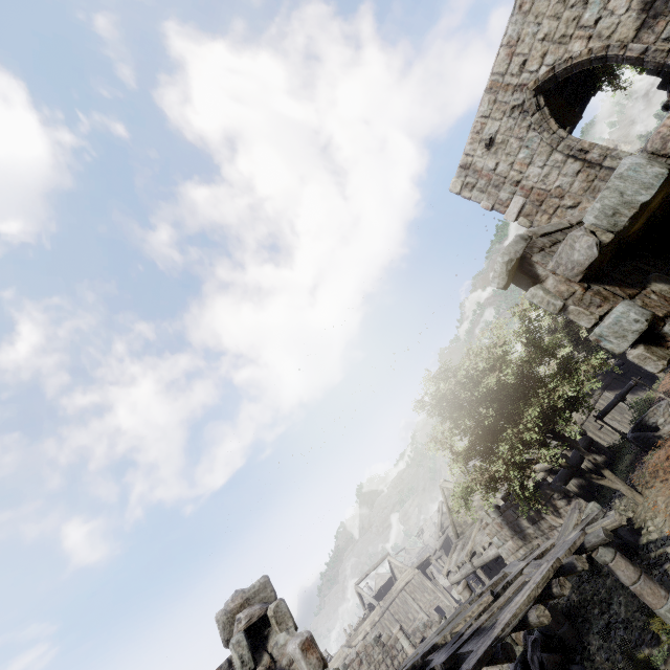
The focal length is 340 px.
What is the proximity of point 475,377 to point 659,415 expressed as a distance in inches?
337

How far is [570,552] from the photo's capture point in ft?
25.2

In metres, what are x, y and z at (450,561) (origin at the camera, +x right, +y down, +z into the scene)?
(8.06, 15.79, 23.34)

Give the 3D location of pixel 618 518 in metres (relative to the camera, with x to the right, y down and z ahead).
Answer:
(6.74, 4.37, 7.98)

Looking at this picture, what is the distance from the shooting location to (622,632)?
331 inches

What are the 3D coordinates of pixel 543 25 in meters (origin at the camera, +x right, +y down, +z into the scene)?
(4.97, -7.36, 7.97)

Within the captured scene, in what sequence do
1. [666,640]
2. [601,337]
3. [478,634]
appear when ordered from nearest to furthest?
[601,337] → [478,634] → [666,640]

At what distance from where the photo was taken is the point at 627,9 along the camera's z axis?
6895mm

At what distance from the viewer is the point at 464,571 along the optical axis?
812 inches

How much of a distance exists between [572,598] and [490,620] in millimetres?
5788

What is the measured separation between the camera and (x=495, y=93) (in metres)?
9.23

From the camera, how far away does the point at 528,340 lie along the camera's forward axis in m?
11.7

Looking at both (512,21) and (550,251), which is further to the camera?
(512,21)

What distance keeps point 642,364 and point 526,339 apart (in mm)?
9398

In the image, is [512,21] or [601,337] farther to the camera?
[512,21]

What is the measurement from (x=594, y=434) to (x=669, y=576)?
1535cm

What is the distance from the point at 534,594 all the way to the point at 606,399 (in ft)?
74.4

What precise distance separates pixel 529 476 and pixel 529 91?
431 inches

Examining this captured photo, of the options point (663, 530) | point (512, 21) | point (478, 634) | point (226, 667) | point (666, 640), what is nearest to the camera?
point (226, 667)

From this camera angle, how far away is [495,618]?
7043mm

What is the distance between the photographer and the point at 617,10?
701cm

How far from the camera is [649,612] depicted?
8133 millimetres

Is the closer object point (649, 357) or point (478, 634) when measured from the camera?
point (649, 357)
